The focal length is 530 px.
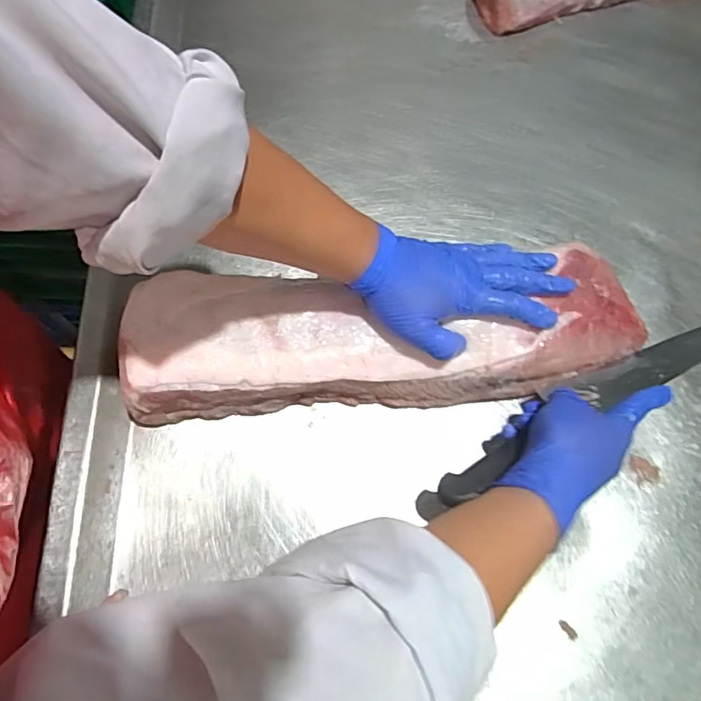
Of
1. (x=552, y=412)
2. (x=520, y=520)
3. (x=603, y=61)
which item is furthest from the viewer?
(x=603, y=61)

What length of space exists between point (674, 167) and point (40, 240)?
94.4 centimetres

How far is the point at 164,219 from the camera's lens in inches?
11.00

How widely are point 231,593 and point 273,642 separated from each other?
34 mm

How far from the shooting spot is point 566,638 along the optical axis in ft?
1.36

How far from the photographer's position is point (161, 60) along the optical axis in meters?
0.28

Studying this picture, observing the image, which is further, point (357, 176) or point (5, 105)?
point (357, 176)

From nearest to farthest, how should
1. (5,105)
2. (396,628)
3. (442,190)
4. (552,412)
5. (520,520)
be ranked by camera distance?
1. (5,105)
2. (396,628)
3. (520,520)
4. (552,412)
5. (442,190)

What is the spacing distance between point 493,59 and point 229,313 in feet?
1.57

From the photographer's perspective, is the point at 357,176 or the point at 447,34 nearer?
the point at 357,176

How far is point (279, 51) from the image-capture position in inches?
25.07

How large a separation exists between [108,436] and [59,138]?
28.4cm

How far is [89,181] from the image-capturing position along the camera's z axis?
258mm

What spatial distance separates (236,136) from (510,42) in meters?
0.53

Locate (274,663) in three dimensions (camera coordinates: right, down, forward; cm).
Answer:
(-3.5, 14.4, 24.3)

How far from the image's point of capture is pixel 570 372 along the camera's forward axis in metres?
0.47

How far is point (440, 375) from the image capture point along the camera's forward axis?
0.45 meters

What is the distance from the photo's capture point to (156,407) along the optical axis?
0.44 metres

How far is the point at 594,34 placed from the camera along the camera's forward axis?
2.183ft

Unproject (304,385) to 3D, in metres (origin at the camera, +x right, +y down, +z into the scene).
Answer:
(-0.038, 0.029, 0.439)

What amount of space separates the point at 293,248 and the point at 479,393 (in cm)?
21.6

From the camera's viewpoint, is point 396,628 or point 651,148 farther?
point 651,148

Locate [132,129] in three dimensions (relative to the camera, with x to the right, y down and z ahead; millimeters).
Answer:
(-107, -109, 261)
